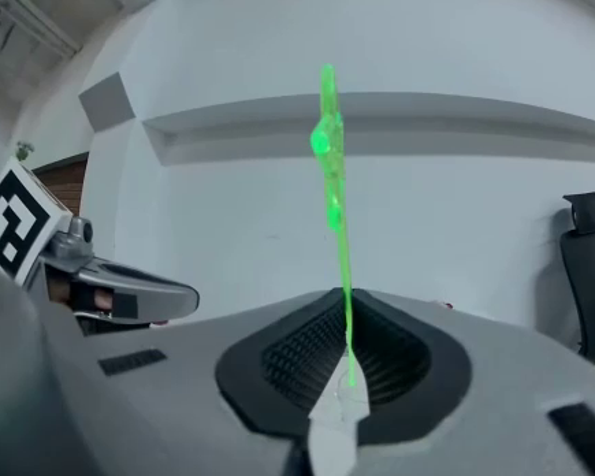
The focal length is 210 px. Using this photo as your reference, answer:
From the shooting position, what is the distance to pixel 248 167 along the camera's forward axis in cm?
78.9

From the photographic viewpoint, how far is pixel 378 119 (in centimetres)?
65.4

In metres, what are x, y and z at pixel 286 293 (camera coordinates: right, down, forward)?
(-0.041, 0.194, 0.748)

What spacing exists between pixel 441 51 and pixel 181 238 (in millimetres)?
1272

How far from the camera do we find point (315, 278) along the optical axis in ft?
2.368

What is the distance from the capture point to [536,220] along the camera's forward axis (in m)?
0.490

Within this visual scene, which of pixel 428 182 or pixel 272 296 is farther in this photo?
pixel 272 296

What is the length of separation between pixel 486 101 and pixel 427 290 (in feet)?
2.328

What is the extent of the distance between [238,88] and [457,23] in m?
0.949

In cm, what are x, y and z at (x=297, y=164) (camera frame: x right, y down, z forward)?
(-0.7, -26.8, 73.7)

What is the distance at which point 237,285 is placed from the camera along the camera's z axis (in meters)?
0.800

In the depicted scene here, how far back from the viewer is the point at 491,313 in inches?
22.16

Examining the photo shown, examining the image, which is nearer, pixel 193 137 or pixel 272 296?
pixel 272 296

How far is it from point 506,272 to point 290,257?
0.814m

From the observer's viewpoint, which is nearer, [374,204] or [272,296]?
[374,204]

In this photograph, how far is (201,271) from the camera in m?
0.843

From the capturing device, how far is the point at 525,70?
316 mm

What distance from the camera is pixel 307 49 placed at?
21.80 inches

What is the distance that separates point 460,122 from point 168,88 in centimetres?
125.4

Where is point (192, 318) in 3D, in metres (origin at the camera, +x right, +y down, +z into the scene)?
(-0.444, 0.342, 0.865)

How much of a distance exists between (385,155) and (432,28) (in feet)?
1.925
